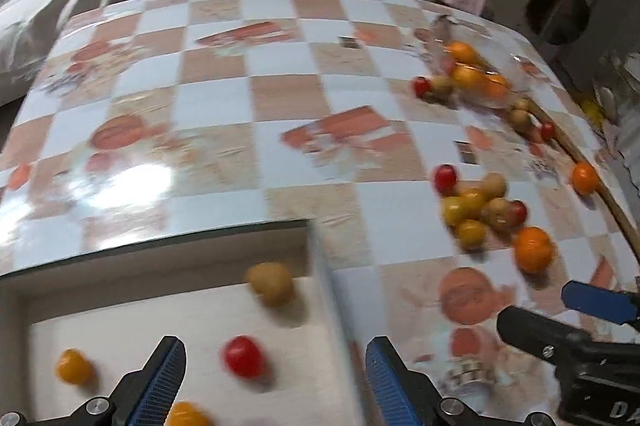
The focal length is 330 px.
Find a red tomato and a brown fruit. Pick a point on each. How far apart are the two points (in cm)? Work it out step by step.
Red tomato: at (244, 358), depth ≈ 15.8 cm
Brown fruit: at (270, 280), depth ≈ 17.4 cm
Difference across the image ≈ 4.1 cm
Depth difference = 17.4 - 15.8 = 1.6 cm
Total distance = √(difference across the image² + depth difference²) = √(4.1² + 1.6²) = 4.4 cm
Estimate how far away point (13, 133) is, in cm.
24.3
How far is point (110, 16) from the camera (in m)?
0.321
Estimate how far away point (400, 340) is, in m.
0.186
